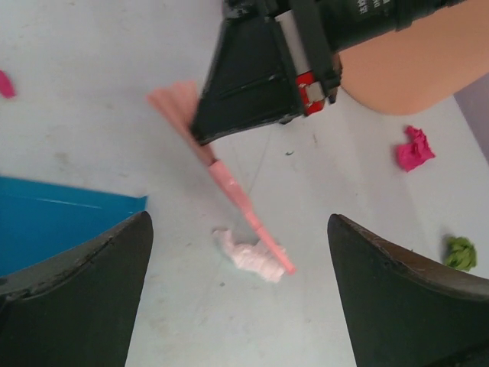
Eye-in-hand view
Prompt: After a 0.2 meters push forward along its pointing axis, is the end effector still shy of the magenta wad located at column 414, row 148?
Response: yes

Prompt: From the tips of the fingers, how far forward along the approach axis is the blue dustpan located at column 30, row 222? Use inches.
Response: 2.6 inches

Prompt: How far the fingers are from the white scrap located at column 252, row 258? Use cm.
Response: 17.0 centimeters

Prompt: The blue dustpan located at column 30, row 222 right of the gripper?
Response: no

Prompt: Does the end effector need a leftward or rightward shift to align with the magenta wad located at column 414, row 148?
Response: right

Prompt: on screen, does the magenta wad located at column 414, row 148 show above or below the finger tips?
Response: above

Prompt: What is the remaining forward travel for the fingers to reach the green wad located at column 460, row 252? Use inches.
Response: 4.3 inches

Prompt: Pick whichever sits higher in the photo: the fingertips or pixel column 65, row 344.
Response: the fingertips

